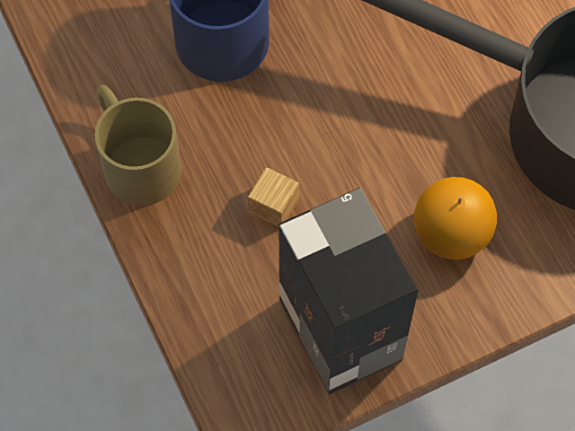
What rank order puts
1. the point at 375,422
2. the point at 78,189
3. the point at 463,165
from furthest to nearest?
the point at 78,189 → the point at 375,422 → the point at 463,165

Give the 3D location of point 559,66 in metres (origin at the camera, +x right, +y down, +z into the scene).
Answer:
(0.256, -0.140, 1.395)

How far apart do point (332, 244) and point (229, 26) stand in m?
0.266

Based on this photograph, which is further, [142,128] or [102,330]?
[102,330]

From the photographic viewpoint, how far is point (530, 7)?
142.6 cm

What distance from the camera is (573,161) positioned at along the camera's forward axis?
4.132 feet

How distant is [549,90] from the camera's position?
4.544 feet

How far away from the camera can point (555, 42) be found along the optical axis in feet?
4.439

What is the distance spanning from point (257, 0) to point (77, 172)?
23.4 centimetres

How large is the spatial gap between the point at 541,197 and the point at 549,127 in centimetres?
7.2

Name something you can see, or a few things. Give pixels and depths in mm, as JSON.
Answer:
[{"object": "cube", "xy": [273, 197], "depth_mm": 1307}, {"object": "mug", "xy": [137, 145], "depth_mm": 1362}]

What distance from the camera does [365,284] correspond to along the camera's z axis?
1129mm

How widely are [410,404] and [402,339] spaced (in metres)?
0.948

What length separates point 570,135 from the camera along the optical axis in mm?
1366

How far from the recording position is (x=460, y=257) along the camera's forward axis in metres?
1.287

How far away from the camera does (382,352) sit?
1.230 metres

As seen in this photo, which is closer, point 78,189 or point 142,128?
point 142,128

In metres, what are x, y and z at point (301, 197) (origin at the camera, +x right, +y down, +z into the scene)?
(0.013, -0.017, 1.345)
